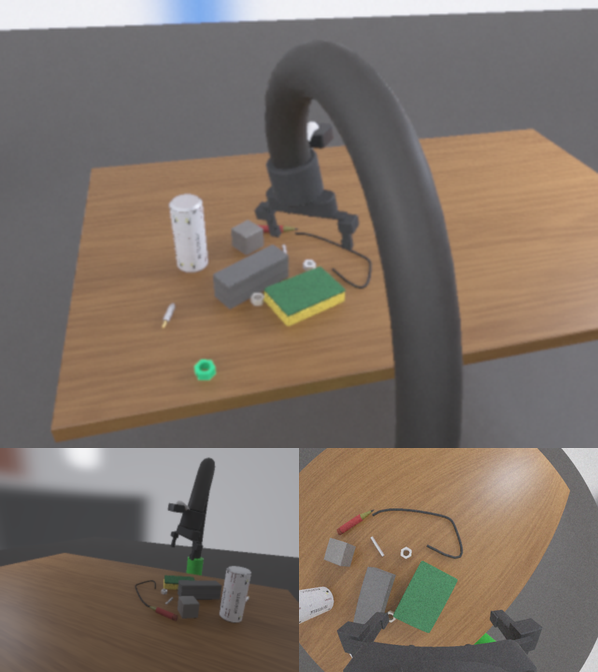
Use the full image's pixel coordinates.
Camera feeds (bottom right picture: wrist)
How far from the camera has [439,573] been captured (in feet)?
0.777

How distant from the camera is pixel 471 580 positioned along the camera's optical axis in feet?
0.914

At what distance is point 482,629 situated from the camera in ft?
0.907

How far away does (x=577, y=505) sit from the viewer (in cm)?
152.1

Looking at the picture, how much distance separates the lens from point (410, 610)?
220 millimetres

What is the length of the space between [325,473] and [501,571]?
20.75 inches

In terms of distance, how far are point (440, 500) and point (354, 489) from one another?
20.1 centimetres

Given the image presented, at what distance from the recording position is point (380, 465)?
251 millimetres

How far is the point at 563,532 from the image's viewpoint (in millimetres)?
1270

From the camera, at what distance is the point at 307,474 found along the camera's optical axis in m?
0.194

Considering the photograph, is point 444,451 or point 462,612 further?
point 444,451

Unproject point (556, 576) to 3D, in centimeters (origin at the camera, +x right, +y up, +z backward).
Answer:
(117.3, -17.0, -117.1)

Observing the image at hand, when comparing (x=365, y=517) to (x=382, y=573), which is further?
(x=365, y=517)

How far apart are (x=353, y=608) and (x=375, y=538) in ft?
0.489

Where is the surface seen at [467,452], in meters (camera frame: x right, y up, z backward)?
(0.064, 0.309, -0.311)

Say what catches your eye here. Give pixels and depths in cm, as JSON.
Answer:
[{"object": "nut", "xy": [391, 613], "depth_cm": 22.7}, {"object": "block", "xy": [373, 594], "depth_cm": 18.8}, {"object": "sponge", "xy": [425, 597], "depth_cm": 22.8}, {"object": "can", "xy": [301, 605], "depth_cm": 10.9}]

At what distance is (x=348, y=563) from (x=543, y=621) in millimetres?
1588
